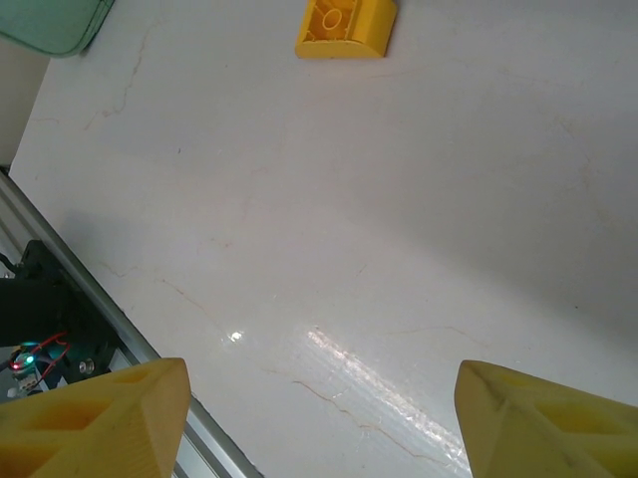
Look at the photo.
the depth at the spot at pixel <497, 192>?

192 mm

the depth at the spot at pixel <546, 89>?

186 mm

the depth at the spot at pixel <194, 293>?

296 mm

